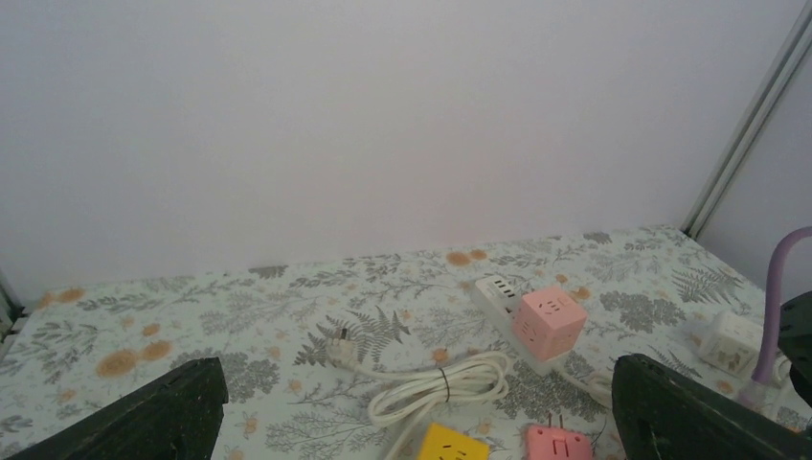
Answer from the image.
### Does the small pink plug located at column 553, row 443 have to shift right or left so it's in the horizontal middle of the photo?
left

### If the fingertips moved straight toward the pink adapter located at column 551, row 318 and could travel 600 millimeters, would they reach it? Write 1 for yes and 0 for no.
1

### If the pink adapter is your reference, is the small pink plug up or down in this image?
down

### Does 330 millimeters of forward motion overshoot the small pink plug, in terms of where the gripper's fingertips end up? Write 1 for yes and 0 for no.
1

